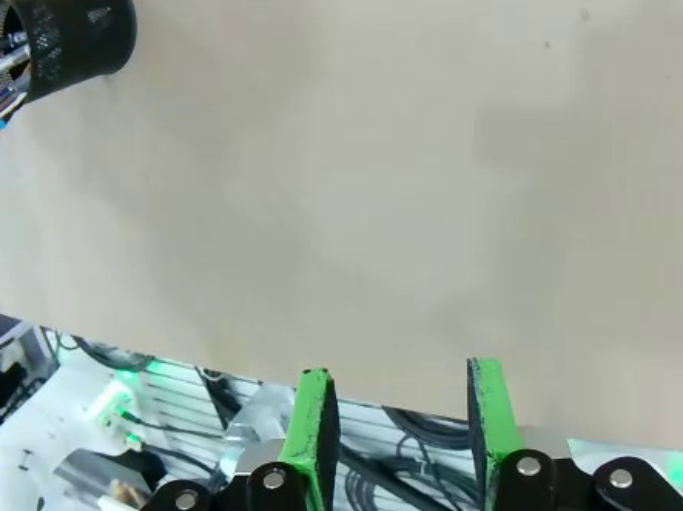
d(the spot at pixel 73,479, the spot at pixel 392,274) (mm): 3526
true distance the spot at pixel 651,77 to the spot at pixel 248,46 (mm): 243
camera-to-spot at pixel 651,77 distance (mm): 249
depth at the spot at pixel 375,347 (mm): 415
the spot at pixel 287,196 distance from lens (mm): 383
